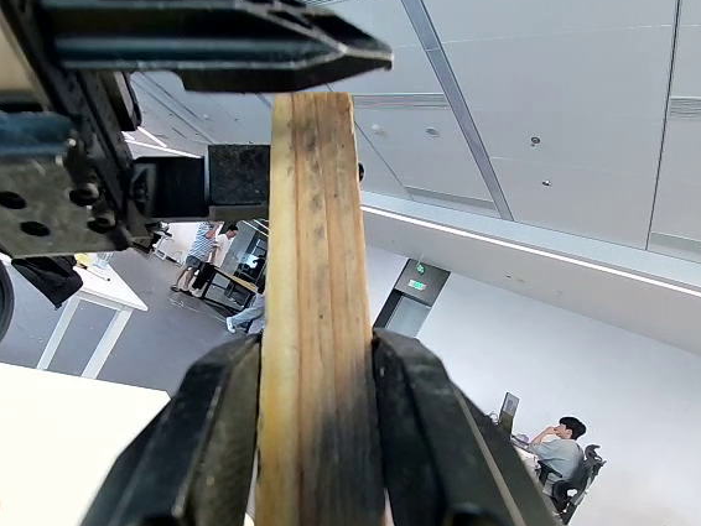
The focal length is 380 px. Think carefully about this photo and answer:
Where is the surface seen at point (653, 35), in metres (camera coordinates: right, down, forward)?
(1.128, -0.845, 1.564)

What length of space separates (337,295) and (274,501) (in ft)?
0.161

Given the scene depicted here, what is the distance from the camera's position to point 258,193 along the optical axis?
14.1 cm

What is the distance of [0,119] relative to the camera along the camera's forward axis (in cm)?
7.8

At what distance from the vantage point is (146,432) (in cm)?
5.8

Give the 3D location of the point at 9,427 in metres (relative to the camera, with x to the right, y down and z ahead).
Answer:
(-0.449, 0.215, 0.446)

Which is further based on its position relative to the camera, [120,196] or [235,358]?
[120,196]

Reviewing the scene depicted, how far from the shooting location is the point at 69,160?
0.081 m

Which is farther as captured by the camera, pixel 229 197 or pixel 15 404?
pixel 15 404

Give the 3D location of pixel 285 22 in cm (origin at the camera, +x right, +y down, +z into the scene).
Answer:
(-1.5, -5.2, 8.9)

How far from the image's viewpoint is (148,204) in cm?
13.4

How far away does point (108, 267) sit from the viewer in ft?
4.753

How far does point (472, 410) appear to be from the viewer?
0.063m

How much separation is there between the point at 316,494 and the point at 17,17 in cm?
11.1

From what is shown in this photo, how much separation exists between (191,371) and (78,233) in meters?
0.058

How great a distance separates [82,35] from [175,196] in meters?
0.060

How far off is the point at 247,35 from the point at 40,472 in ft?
1.836

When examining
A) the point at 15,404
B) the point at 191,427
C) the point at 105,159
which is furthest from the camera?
the point at 15,404

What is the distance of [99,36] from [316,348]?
83mm

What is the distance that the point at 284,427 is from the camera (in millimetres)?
77

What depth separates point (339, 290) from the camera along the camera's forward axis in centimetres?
9.7

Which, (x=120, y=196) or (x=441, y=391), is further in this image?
(x=120, y=196)

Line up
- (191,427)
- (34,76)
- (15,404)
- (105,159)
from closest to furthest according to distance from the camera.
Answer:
(191,427)
(34,76)
(105,159)
(15,404)
